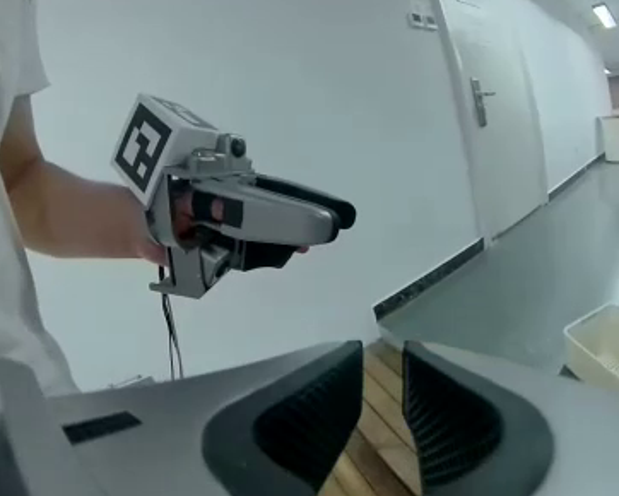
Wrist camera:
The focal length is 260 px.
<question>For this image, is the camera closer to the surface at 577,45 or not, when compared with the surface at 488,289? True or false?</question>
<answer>false</answer>
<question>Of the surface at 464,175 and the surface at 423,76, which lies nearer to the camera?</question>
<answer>surface at 423,76</answer>
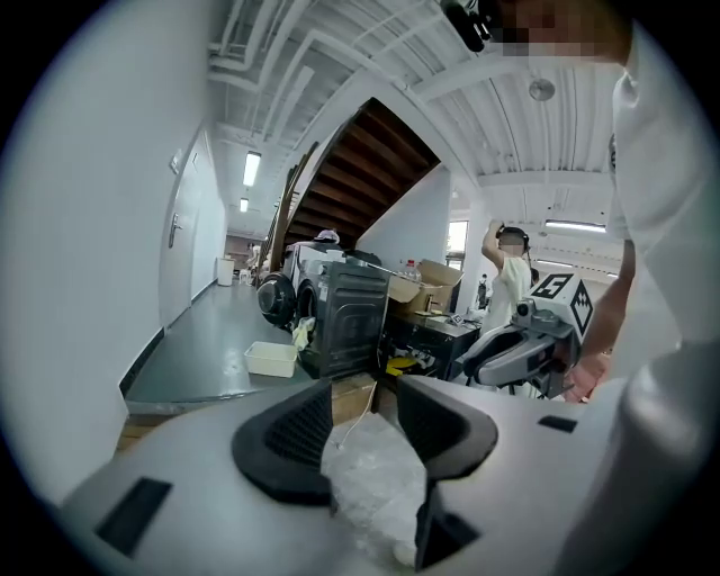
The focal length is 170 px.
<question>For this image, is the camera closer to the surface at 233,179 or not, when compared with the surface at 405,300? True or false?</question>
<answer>false</answer>
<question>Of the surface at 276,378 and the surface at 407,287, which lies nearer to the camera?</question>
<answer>surface at 276,378</answer>
